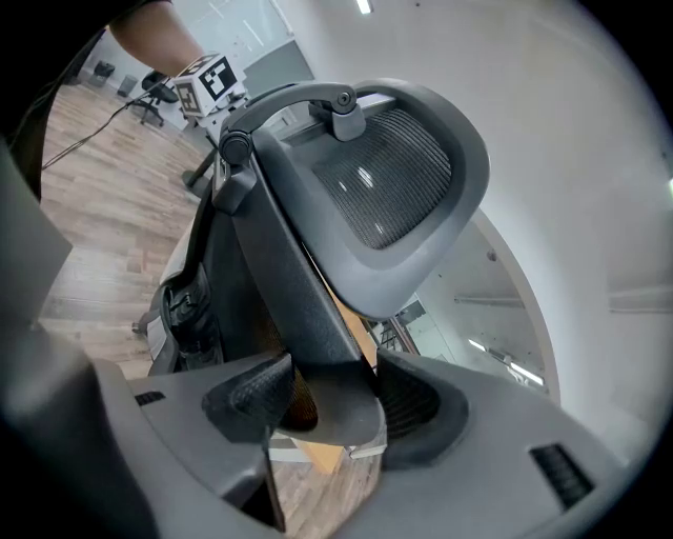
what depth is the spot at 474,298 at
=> 445 centimeters
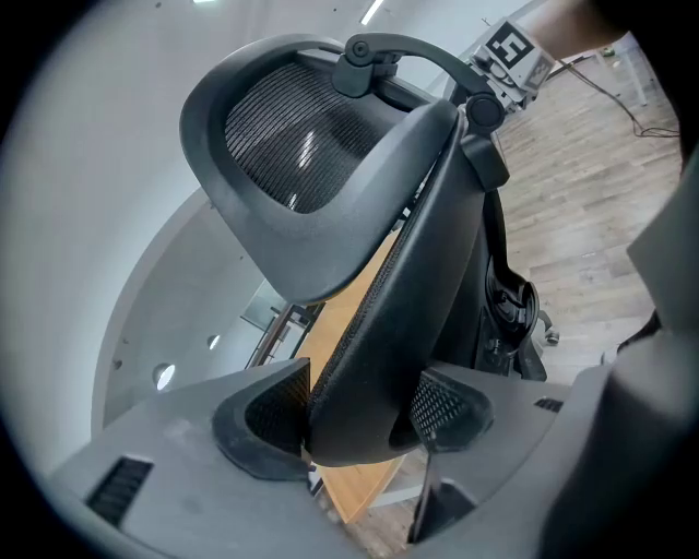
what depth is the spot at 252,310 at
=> 698 centimeters
